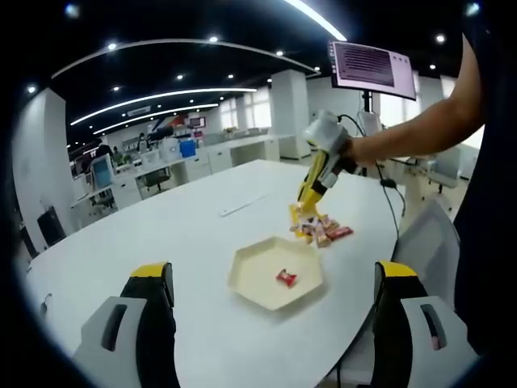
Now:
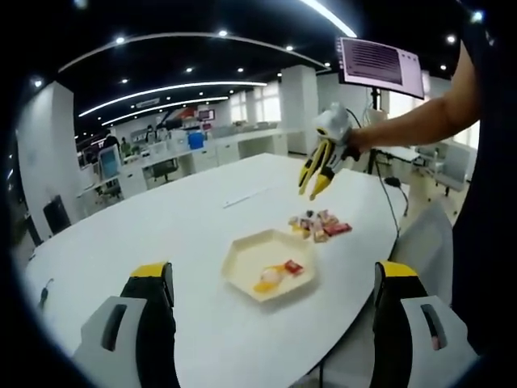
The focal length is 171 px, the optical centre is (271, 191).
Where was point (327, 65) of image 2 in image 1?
[317, 69]
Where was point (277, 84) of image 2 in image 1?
[267, 90]
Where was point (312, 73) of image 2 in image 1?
[302, 78]
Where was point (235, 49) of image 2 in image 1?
[225, 55]
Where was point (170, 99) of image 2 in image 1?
[160, 107]
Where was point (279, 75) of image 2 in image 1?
[268, 81]
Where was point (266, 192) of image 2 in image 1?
[264, 199]
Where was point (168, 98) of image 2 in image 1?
[159, 106]
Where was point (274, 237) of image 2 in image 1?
[277, 244]
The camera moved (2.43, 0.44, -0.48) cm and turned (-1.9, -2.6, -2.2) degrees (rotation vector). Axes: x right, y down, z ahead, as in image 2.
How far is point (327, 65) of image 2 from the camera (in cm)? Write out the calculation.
Match in image 1: (317, 69)
Lens distortion: too large to triangulate
Estimated depth ≈ 363.3 cm
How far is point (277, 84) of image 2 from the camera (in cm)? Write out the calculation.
Match in image 1: (267, 90)
Lens distortion: too large to triangulate
Estimated depth ≈ 497.8 cm
